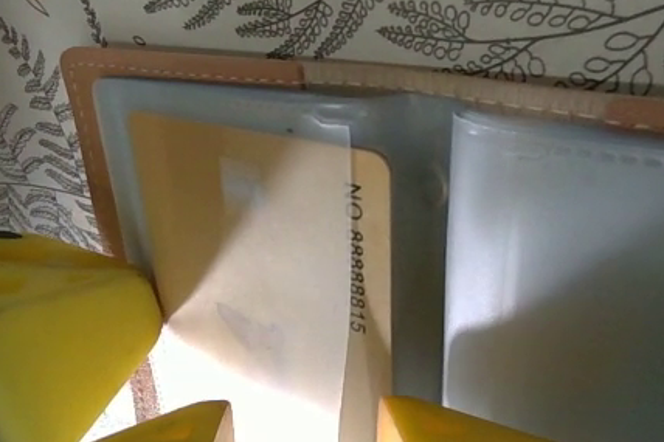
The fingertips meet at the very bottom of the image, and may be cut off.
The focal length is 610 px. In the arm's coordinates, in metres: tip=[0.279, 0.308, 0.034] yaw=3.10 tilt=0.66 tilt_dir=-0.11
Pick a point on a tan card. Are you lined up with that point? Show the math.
Tan card: at (250, 245)
Going straight down, the gripper lands at: (346, 388)
Error right in the image ≈ -0.019 m
Error up in the image ≈ 0.022 m
Image right, in the arm's axes = (cos(yaw), sin(yaw)) = (cos(3.10), sin(3.10)) = (-0.999, 0.042)
Image up, in the arm's axes = (-sin(yaw), cos(yaw)) = (-0.042, -0.999)
Move = error right × image right + error up × image up = -0.019 × (-0.999, 0.042) + 0.022 × (-0.042, -0.999) = (0.018, -0.023) m
New position = tip + move = (0.279, 0.308) + (0.018, -0.023) = (0.297, 0.285) m
Length of the move = √(0.018² + (-0.023)²) = 0.029 m
Lined up (within 0.02 m)? 0.029 ≥ 0.02, so no
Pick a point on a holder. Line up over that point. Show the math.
Holder: at (605, 292)
Going straight down, the gripper lands at: (346, 388)
Error right in the image ≈ 0.035 m
Error up in the image ≈ 0.028 m
Image right, in the arm's axes = (cos(yaw), sin(yaw)) = (cos(3.10), sin(3.10)) = (-0.999, 0.042)
Image up, in the arm's axes = (-sin(yaw), cos(yaw)) = (-0.042, -0.999)
Move = error right × image right + error up × image up = 0.035 × (-0.999, 0.042) + 0.028 × (-0.042, -0.999) = (-0.036, -0.027) m
New position = tip + move = (0.279, 0.308) + (-0.036, -0.027) = (0.243, 0.281) m
Length of the move = √((-0.036)² + (-0.027)²) = 0.045 m
Lined up before the move (within 0.02 m)? 0.045 ≥ 0.02, so no
